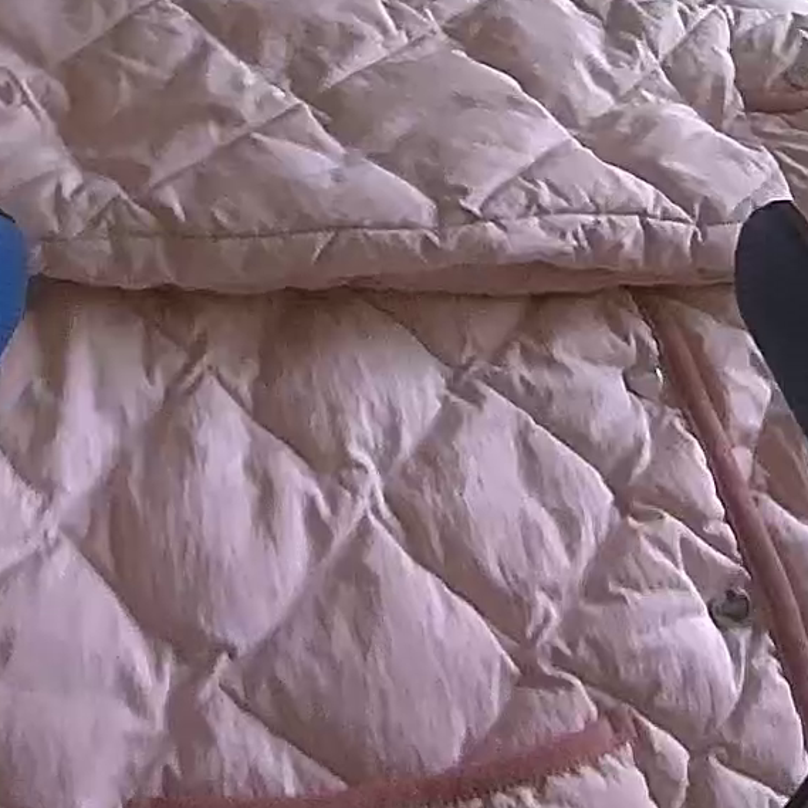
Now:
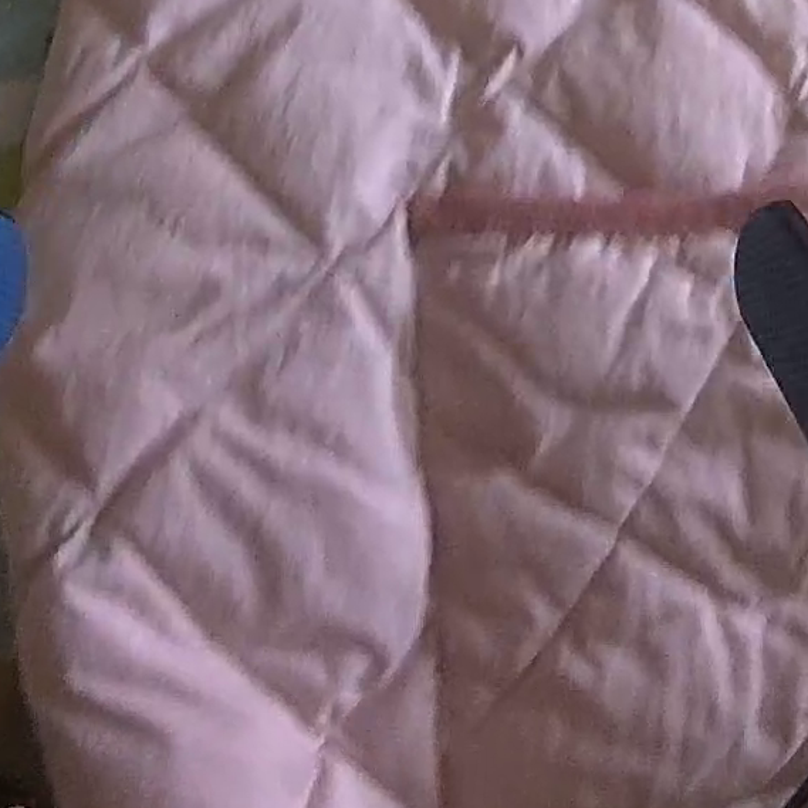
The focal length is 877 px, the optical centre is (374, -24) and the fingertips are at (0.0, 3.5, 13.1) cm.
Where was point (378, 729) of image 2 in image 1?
out of view
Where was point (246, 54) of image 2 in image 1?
out of view
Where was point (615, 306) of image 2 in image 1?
out of view
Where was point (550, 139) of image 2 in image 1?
[260, 741]
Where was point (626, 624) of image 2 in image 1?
out of view
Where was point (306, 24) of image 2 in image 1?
[19, 652]
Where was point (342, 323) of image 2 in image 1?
out of view
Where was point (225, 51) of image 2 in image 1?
out of view
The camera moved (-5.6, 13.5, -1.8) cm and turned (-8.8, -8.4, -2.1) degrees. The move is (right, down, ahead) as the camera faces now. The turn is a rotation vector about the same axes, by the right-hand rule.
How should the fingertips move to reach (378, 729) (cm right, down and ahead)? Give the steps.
Same point in image 1: out of view, so can't triangulate
Depth ≈ 12.7 cm
Right of the camera ≈ 0.1 cm
Down from the camera ≈ 15.1 cm
Offset = (right, down, depth) − fingertips = (0.1, 15.1, 12.7) − (0.0, 3.5, 13.1) = (0.1, 11.6, -0.4) cm
Between the fingers? no
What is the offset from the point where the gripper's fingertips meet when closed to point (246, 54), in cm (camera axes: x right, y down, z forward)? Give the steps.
Same point in image 1: out of view, so can't triangulate
Depth ≈ 21.4 cm
Right of the camera = (x − centre x) × depth ÷ focal length = (246 − 374) × 21.4 ÷ 877 = -3.1 cm
Down from the camera = (y − centre y) × depth ÷ focal length = (54 − (-24)) × 21.4 ÷ 877 = 1.9 cm
Offset = (right, down, depth) − fingertips = (-3.1, 1.9, 21.4) − (0.0, 3.5, 13.1) = (-3.1, -1.6, 8.3) cm
Between the fingers? no
